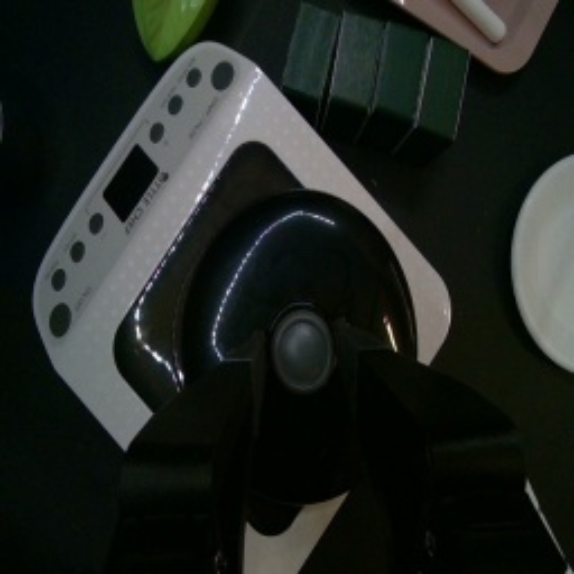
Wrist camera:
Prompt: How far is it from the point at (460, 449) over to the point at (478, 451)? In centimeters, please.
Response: 0.4cm

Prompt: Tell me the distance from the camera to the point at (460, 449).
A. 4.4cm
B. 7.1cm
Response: B.

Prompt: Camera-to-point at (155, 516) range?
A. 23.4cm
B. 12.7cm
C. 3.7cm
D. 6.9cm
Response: D.

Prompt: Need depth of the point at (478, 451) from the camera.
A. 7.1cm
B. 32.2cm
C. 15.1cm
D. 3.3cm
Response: A.

